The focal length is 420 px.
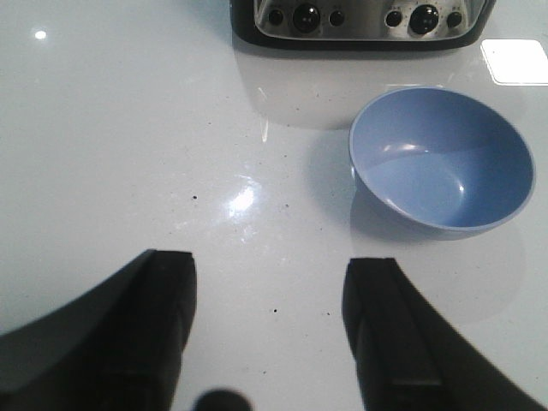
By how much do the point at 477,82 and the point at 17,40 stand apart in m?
0.489

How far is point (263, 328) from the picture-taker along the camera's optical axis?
29.3 cm

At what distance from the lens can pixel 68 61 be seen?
441mm

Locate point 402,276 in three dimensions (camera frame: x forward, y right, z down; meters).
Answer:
(0.103, 0.031, 0.022)

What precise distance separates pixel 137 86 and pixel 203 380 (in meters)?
0.285

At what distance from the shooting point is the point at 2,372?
6.4 cm

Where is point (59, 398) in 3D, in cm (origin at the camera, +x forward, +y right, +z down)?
(6.5, -3.3, 3.3)

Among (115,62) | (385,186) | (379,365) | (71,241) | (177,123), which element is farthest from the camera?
(115,62)

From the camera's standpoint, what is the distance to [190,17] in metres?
0.485

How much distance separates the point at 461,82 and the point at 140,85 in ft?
1.068

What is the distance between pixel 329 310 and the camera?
30.1cm

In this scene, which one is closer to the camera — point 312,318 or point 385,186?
point 312,318

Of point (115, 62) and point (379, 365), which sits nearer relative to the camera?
point (379, 365)

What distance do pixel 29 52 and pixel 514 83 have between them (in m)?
0.505

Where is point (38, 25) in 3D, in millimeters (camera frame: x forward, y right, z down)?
(474, -264, -181)

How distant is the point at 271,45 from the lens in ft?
1.424

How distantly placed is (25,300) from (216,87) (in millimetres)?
248

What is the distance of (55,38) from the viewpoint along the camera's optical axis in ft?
1.516

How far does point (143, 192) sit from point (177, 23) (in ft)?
0.745

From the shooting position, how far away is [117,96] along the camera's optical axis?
41.5 centimetres

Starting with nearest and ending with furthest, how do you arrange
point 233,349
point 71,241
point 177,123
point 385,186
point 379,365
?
1. point 379,365
2. point 233,349
3. point 71,241
4. point 385,186
5. point 177,123

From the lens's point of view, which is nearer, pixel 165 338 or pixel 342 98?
pixel 165 338

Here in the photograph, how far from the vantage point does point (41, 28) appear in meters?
0.471
